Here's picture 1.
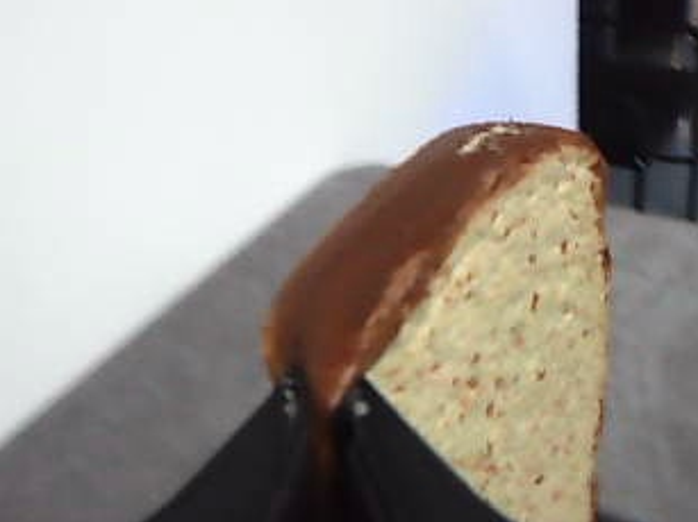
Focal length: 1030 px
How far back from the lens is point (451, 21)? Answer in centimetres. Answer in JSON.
{"value_cm": 117.4}
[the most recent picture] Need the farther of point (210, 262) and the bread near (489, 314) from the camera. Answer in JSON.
{"value": "point (210, 262)"}
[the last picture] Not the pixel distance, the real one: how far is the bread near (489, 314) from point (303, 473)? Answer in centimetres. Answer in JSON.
{"value_cm": 5.5}
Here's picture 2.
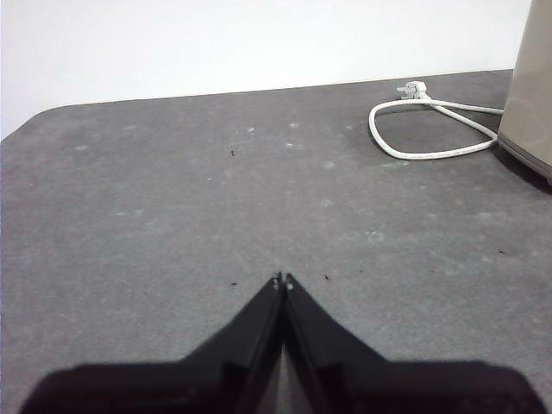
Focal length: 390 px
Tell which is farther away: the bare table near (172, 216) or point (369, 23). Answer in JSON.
{"value": "point (369, 23)"}
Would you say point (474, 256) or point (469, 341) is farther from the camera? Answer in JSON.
{"value": "point (474, 256)"}
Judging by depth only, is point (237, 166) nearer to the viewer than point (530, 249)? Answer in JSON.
{"value": false}
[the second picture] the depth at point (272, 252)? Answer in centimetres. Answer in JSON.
{"value_cm": 33.9}
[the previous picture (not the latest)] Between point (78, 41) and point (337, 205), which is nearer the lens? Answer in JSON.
{"value": "point (78, 41)"}
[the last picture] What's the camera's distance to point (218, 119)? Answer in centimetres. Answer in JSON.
{"value_cm": 62.1}
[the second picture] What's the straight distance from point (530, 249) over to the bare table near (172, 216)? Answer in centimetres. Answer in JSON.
{"value_cm": 32.4}
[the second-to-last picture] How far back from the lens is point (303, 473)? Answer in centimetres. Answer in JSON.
{"value_cm": 11.1}
